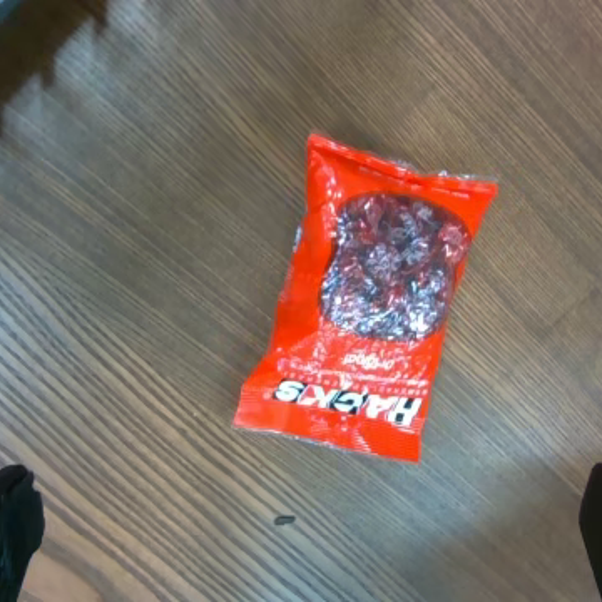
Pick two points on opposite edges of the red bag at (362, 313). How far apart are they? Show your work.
Physical size ≈ 15.8 cm
Endpoints: (328, 441), (402, 165)
Size in the image = √((402 - 328)² + (441 - 165)²) = 286 px
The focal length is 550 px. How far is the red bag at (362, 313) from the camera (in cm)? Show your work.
Depth = focal length × physical size / size in the image = 550 × 15.8 / 286 = 30.4 cm
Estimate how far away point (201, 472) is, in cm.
31.9
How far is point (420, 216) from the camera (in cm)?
28.1
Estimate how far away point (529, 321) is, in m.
0.339
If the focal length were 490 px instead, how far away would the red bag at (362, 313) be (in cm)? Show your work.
Depth = focal length × physical size / size in the image = 490 × 15.8 / 286 = 27.1 cm
